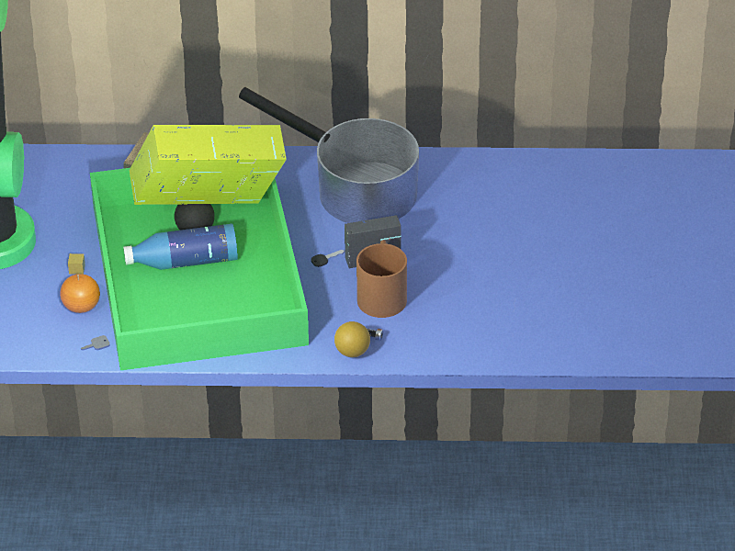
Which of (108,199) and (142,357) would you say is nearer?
(142,357)

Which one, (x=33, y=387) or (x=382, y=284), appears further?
(x=33, y=387)

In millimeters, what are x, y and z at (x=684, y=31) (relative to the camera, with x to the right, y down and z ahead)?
(554, -427, 4571)

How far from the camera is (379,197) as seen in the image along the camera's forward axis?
4301 mm

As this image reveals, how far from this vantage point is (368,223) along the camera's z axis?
4232mm

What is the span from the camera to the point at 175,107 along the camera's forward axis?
471.3 cm

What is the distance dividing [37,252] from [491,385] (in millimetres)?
796

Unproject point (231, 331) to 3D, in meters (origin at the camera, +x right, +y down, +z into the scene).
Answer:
(-0.213, 0.087, 4.080)

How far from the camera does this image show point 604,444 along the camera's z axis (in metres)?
5.267

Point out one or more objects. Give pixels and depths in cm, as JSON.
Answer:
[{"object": "key", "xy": [97, 343], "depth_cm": 413.3}, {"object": "cube", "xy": [76, 264], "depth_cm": 424.5}]

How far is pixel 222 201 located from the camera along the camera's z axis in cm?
429.1

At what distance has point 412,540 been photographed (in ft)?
16.672

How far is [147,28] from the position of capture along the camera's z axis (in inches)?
180.84

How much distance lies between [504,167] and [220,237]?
0.533 metres

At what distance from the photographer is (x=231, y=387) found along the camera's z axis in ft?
17.036

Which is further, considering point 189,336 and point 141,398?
point 141,398

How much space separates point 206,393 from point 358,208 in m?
1.001

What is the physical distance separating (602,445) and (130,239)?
134.4cm
